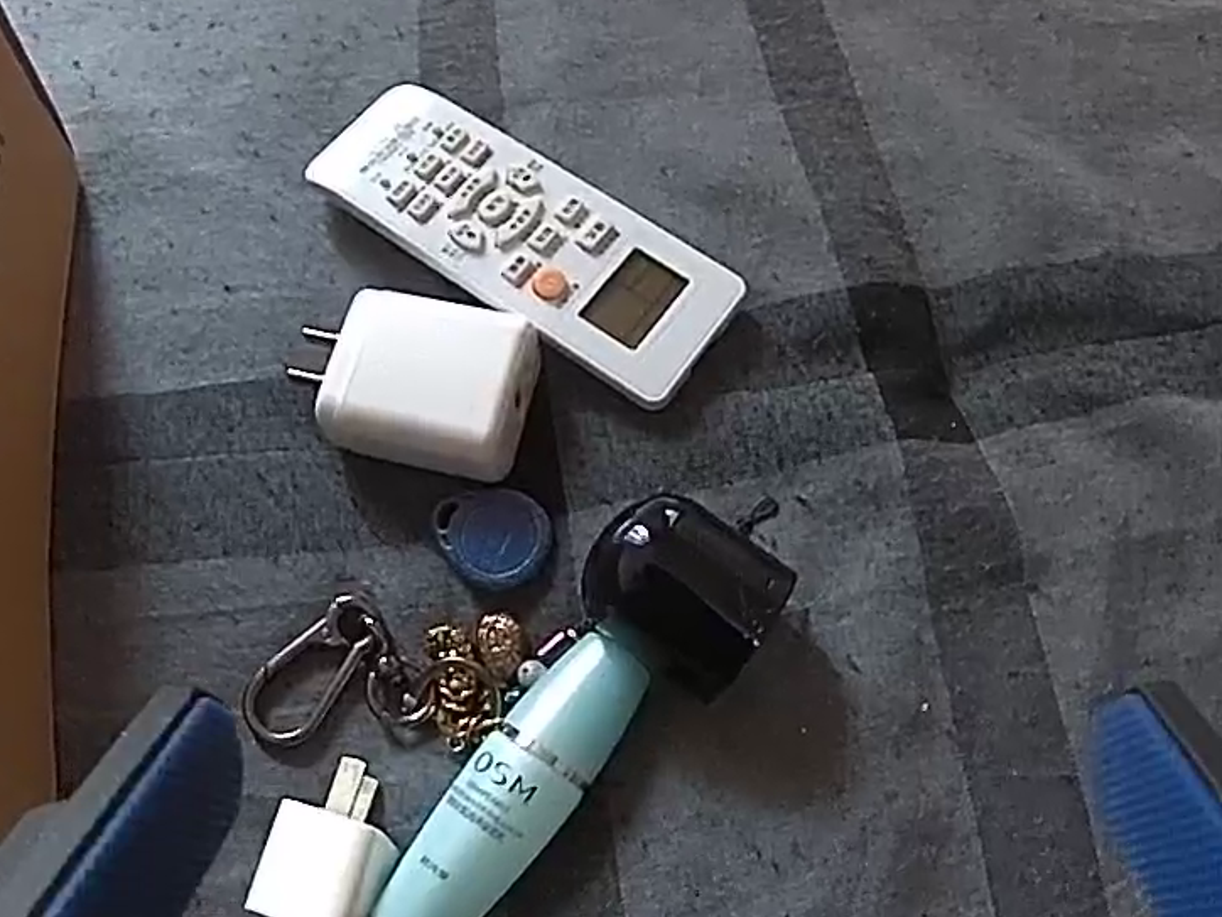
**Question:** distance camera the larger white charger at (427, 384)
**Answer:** Maybe 259 millimetres.

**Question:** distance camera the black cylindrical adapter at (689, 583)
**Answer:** Maybe 226 millimetres.

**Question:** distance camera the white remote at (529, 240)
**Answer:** Maybe 287 millimetres.

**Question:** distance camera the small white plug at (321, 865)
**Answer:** Maybe 204 millimetres.

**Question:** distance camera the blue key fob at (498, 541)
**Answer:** Maybe 260 millimetres.

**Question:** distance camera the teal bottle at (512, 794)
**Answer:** Maybe 215 millimetres.

